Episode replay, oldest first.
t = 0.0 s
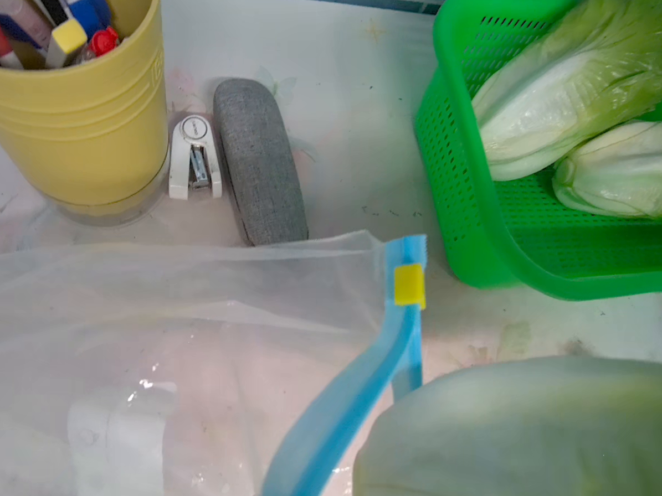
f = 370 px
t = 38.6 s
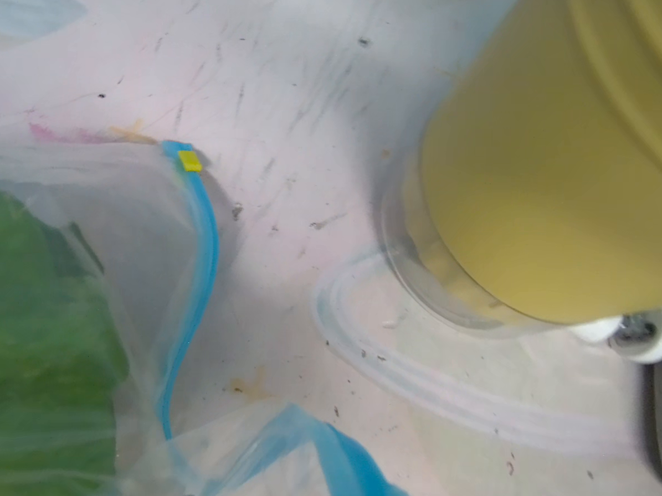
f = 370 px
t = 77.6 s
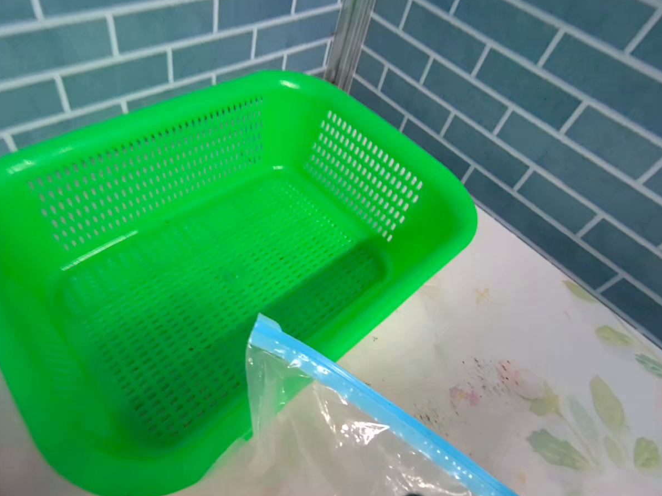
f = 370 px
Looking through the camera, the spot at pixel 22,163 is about 248 mm away.
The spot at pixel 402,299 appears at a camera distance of 274 mm.
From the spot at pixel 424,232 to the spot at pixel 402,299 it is 118 mm.
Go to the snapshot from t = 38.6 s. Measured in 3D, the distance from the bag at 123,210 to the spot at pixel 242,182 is 58 mm.
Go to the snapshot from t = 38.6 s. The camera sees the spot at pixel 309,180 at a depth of 199 mm.
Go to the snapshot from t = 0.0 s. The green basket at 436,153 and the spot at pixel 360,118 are 88 mm apart.
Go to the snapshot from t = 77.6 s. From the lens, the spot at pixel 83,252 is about 307 mm away.
